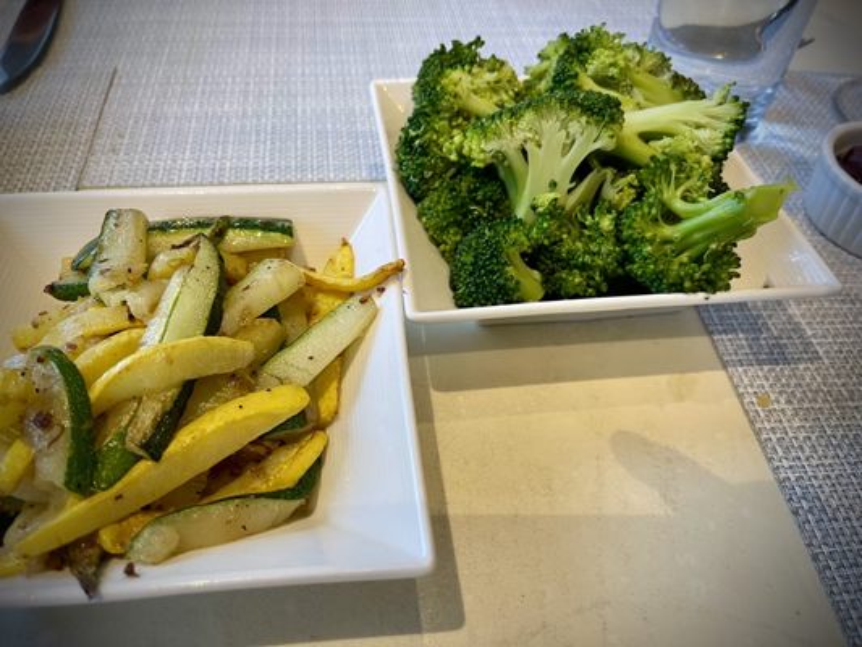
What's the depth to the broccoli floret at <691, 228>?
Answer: 29 cm.
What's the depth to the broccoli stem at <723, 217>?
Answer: 28 cm.
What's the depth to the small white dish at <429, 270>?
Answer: 30 cm.
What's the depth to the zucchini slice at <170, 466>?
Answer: 22 cm.
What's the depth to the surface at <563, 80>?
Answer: 32 cm.
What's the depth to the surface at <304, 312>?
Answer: 27 cm.
